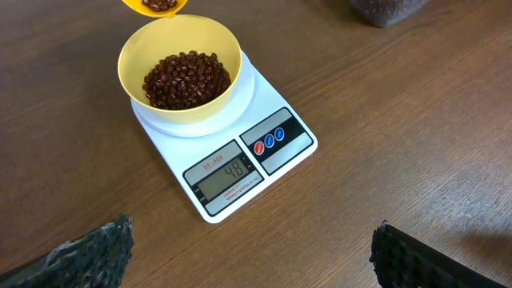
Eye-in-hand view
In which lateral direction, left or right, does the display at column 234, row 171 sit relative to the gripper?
From the hand's current position, the display at column 234, row 171 is to the left.
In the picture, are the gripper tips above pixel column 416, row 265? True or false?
True.
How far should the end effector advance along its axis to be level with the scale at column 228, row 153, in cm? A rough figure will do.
The scale at column 228, row 153 lies ahead of the gripper tips, along the gripper axis, by 18 centimetres.
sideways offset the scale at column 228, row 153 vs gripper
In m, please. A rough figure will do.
Lining my fingers up with the scale at column 228, row 153 takes a sideways move of 0.03 metres left.
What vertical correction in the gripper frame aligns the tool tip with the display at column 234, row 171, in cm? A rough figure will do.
For the arm to point straight at the display at column 234, row 171, its up/down shift in the tool frame is 8 centimetres down.
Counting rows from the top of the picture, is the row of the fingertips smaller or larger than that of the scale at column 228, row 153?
The row number is larger for the fingertips.
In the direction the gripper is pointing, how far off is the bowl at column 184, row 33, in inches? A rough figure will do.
In the pointing direction, the distance still to close between the jaws and the bowl at column 184, row 33 is 10 inches.
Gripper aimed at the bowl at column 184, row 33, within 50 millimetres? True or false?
false
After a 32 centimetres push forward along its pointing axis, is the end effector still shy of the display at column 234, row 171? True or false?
false
